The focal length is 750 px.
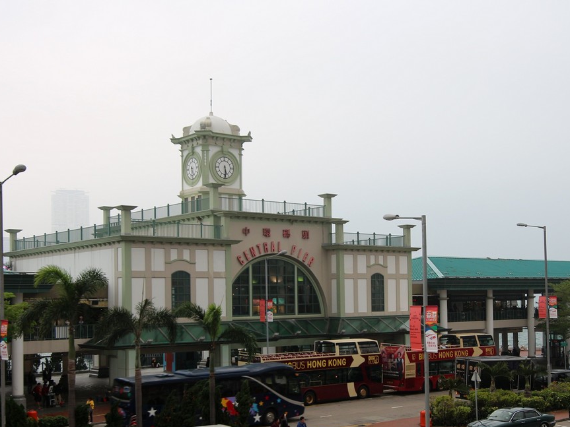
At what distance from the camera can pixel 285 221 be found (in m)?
54.7

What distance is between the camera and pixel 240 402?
102 feet

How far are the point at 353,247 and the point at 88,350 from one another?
2072 centimetres

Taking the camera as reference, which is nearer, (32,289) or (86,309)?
(86,309)

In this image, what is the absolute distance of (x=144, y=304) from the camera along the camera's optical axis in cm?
3124

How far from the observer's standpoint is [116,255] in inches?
1843

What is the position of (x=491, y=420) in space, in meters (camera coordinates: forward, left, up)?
(32.38, -9.06, -9.06)

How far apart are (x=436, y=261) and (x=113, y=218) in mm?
34799

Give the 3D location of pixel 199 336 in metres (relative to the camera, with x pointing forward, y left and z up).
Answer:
(47.71, 5.43, -7.84)

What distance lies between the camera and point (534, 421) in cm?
3249

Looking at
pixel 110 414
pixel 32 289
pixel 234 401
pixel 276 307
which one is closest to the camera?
pixel 110 414

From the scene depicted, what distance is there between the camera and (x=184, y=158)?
59.7 metres

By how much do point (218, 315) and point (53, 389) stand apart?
16660 mm

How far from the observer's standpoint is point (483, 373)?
4607cm

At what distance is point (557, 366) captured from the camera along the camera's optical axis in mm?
69925

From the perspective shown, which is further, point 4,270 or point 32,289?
point 4,270

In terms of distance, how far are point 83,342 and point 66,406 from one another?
612 centimetres

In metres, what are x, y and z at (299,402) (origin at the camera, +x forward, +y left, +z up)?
(38.07, -0.74, -9.67)

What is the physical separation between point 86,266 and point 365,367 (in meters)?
19.4

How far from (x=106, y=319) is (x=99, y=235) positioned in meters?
19.2

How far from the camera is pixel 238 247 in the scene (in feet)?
170

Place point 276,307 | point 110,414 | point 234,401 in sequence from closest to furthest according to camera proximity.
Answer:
point 110,414 < point 234,401 < point 276,307
